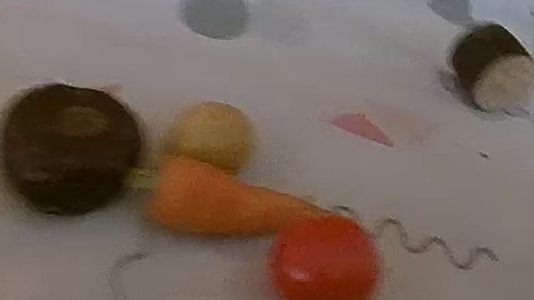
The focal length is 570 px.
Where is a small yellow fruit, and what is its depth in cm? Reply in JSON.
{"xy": [213, 132], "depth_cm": 16.8}
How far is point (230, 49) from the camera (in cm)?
22.7
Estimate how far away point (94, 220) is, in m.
0.158
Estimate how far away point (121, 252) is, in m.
0.154
